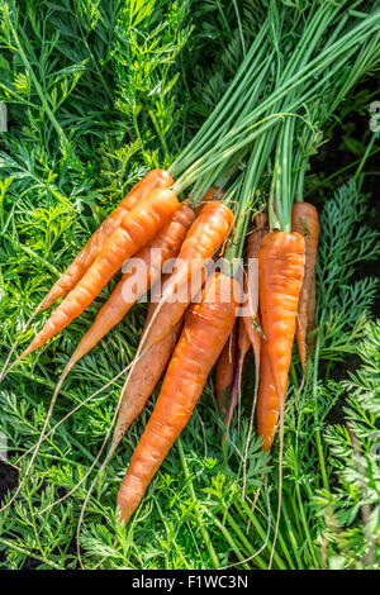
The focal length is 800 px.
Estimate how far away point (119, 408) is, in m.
0.51
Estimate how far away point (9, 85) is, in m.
0.50
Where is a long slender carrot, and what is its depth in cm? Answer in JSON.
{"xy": [181, 386], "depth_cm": 50.0}
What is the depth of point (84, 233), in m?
0.52
